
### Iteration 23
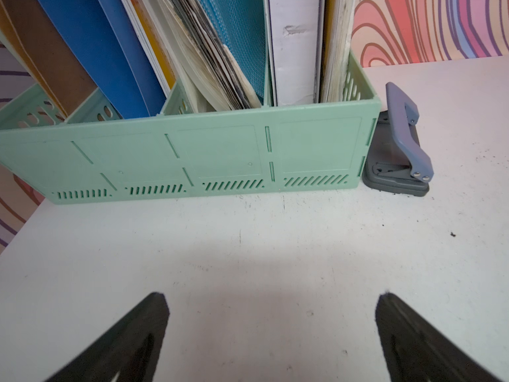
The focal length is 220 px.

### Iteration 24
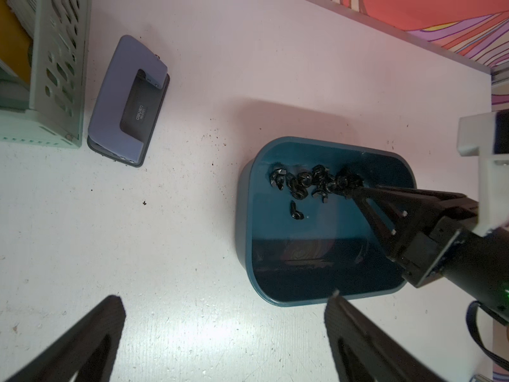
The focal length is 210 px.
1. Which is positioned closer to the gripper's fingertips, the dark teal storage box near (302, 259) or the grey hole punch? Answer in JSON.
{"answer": "grey hole punch"}
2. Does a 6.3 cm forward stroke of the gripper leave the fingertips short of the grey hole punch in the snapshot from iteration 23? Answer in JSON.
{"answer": true}
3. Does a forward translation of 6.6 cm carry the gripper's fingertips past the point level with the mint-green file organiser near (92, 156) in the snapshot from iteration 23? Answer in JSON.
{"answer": false}
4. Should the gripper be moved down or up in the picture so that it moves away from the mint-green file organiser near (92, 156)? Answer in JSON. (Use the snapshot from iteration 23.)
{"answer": "down"}
